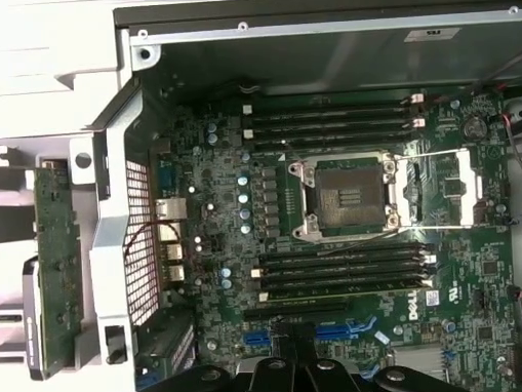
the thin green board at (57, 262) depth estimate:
307 millimetres
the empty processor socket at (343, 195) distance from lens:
348 millimetres
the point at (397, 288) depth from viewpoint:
338 millimetres
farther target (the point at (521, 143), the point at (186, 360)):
the point at (521, 143)
